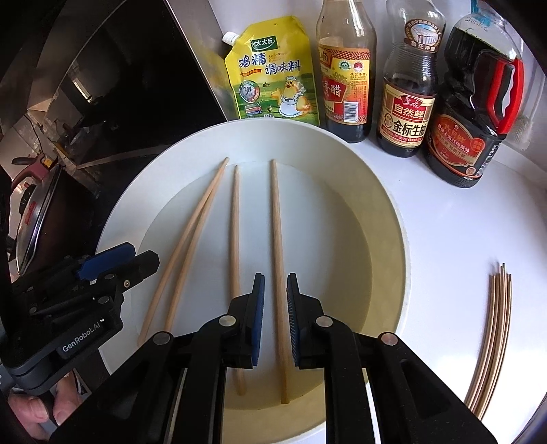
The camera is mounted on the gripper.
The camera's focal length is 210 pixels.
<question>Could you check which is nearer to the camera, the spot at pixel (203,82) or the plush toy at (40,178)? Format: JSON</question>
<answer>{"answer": null}</answer>
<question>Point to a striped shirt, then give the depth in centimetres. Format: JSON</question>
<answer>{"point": null, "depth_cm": null}</answer>
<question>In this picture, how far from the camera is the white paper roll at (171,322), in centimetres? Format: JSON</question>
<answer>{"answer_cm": null}</answer>
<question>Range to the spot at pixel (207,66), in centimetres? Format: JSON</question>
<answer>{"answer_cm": 19.8}</answer>
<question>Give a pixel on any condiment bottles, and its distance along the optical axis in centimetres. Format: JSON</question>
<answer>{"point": [345, 79], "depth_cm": 16.7}</answer>
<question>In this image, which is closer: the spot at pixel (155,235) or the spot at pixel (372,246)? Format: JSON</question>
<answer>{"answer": "spot at pixel (372,246)"}</answer>
